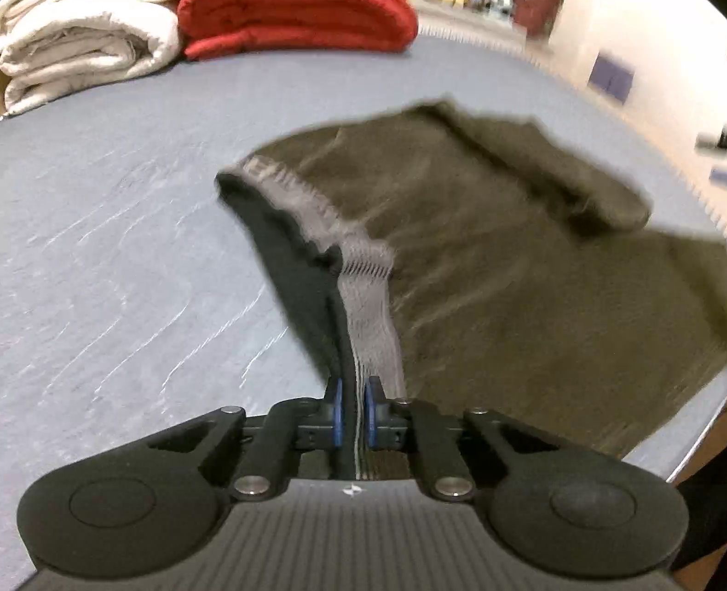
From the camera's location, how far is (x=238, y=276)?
0.767 ft

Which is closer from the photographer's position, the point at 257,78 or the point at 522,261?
the point at 522,261

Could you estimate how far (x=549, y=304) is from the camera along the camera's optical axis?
0.25 meters

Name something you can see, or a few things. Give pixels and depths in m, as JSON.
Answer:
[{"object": "brown pants", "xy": [501, 279], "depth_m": 0.255}, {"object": "blue-grey bed", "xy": [133, 226], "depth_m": 0.252}]

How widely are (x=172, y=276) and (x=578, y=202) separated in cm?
38.6

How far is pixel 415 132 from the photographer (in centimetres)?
40.3

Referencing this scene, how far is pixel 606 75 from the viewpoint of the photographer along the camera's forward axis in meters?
0.98

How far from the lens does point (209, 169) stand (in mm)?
302

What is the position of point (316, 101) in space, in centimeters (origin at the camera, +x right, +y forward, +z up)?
(-6.8, 44.5, 28.6)

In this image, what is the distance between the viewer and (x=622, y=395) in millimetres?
212

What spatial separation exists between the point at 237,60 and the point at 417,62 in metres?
0.43

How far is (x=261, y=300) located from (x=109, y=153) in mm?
329

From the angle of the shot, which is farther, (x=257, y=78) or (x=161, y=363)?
(x=257, y=78)

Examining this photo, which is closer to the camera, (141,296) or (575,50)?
(141,296)

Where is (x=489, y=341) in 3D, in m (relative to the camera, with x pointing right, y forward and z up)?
(0.086, 0.221, -0.031)

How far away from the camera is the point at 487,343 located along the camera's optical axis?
0.22 metres

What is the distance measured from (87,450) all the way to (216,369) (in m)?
0.10

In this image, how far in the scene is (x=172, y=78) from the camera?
504 millimetres
